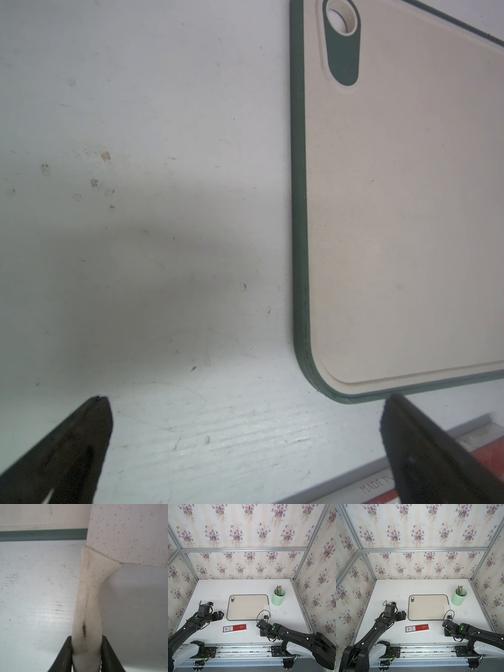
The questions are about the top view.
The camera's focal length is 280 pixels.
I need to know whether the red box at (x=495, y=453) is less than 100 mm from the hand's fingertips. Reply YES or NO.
NO

